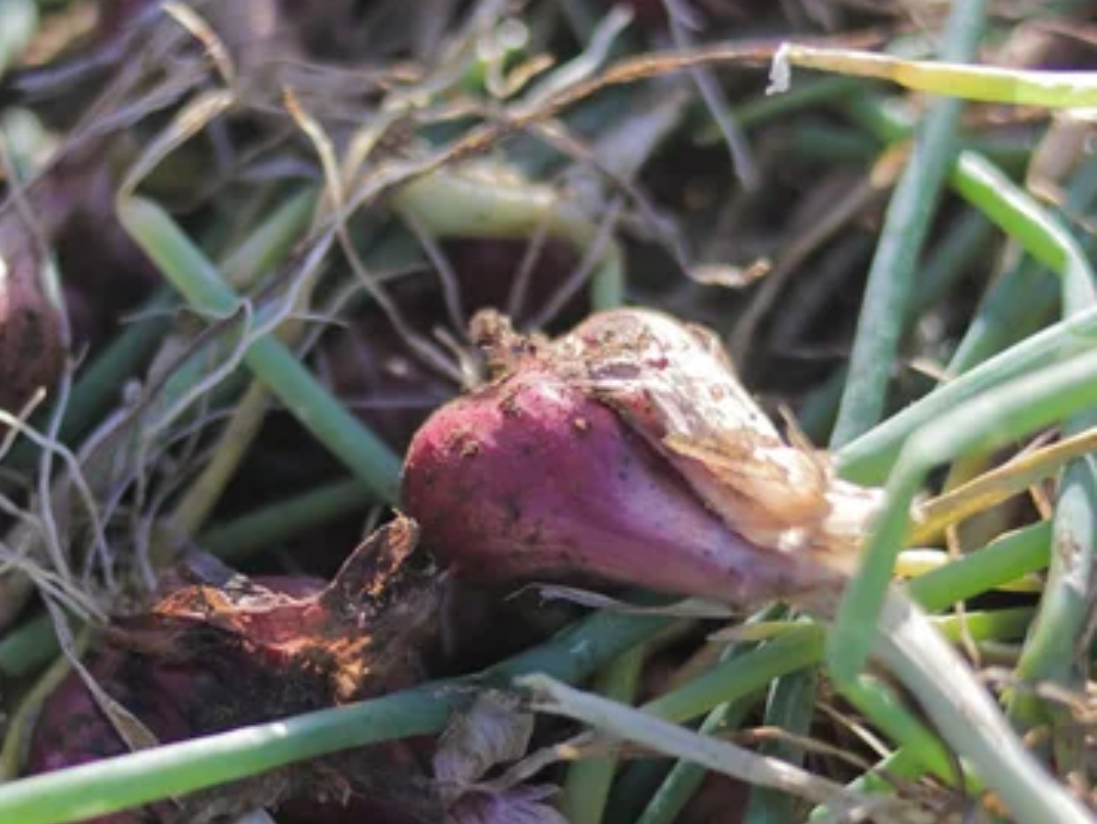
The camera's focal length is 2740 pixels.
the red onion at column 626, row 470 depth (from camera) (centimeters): 30
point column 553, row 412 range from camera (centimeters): 30
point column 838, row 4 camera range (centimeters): 42
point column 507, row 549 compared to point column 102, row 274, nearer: point column 507, row 549
